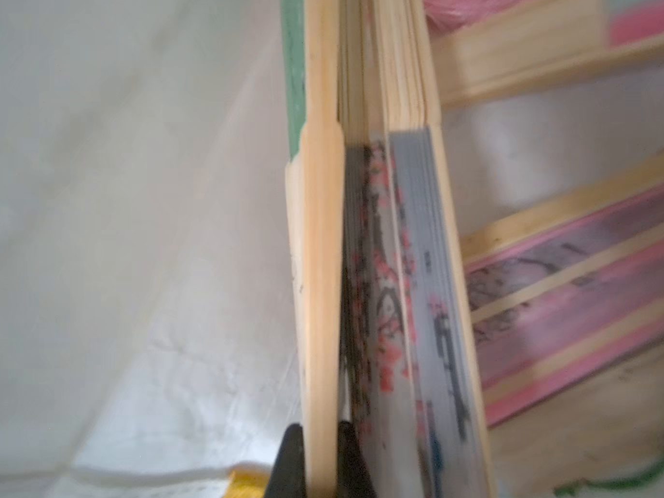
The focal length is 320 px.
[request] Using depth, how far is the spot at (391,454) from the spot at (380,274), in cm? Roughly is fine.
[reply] I get 5 cm.
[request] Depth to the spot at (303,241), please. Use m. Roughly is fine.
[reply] Approximately 0.07 m.
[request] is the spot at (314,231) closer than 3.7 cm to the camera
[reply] no
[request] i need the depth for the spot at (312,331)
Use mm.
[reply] 74 mm.
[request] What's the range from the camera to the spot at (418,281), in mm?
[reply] Maybe 89 mm.
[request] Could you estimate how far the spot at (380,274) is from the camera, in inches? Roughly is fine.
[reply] The spot at (380,274) sits about 4 in away.
